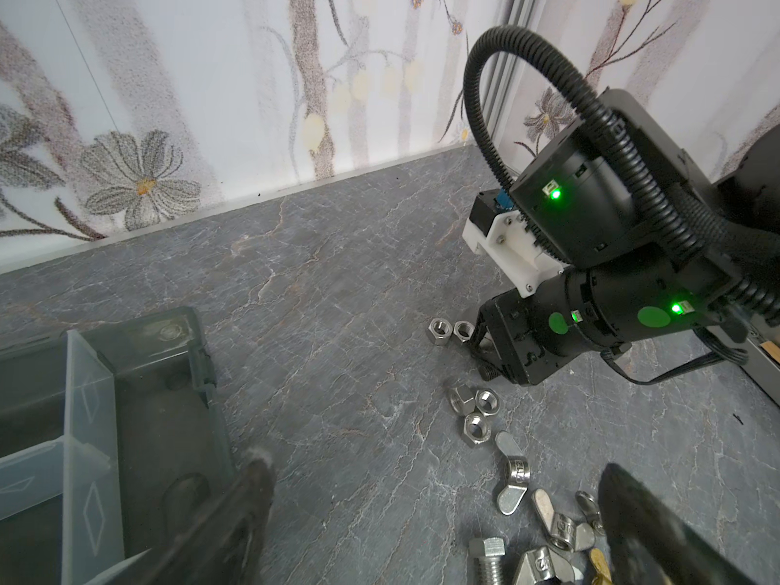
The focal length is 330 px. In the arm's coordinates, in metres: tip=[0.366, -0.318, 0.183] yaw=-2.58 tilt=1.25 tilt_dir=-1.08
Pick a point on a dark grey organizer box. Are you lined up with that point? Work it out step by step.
Dark grey organizer box: pixel (149, 366)
Going straight down, the gripper lands at: (378, 561)
Gap right in the image ≈ -0.191 m
Gap up in the image ≈ 0.107 m
Image right, in the arm's axes = (cos(yaw), sin(yaw)) = (cos(-2.58), sin(-2.58)) = (-0.846, -0.533)
Image up, in the arm's axes = (-sin(yaw), cos(yaw)) = (0.533, -0.846)
Move = gap right · image right + gap up · image up = -0.191 · (-0.846, -0.533) + 0.107 · (0.533, -0.846) = (0.219, 0.011) m
Target = tip + move = (0.366, -0.318) + (0.219, 0.011) = (0.585, -0.307) m
Length of the move = √(0.219² + 0.011²) = 0.219 m
Lined up (within 0.02 m)? 0.219 ≥ 0.02, so no
